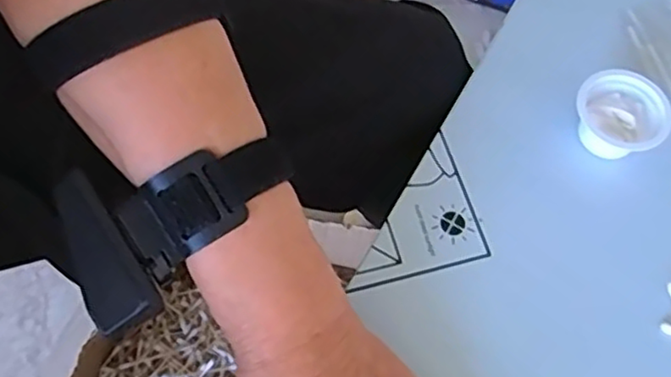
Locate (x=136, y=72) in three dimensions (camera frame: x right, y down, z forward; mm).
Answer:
(-78, -46, 259)

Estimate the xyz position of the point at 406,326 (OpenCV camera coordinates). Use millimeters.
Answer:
(37, 71, 330)

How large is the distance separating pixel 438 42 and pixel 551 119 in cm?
8.9

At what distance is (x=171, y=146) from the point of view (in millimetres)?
265

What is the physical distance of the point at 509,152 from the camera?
0.381 meters

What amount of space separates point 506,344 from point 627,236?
0.098 metres

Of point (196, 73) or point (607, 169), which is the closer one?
point (196, 73)

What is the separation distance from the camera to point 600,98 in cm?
37.3

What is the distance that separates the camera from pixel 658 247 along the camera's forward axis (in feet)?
1.158

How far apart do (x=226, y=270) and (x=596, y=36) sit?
29.5 cm

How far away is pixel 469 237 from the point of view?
13.98 inches

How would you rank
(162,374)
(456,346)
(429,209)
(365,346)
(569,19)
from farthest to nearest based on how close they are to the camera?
(162,374) > (569,19) > (429,209) > (456,346) > (365,346)

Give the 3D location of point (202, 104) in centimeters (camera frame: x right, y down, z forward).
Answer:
(-5.4, -3.4, 26.5)

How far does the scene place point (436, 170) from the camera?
373 mm

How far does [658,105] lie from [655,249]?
0.279 feet

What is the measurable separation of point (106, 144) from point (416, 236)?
166 mm

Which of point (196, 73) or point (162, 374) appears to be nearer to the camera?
point (196, 73)

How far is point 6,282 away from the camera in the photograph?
801 millimetres

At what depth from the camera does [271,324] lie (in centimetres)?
27.2

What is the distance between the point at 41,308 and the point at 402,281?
595 millimetres

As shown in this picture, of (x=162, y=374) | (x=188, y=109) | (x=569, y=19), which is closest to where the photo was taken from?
(x=188, y=109)

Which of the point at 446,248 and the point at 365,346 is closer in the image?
the point at 365,346

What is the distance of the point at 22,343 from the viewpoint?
0.772 meters
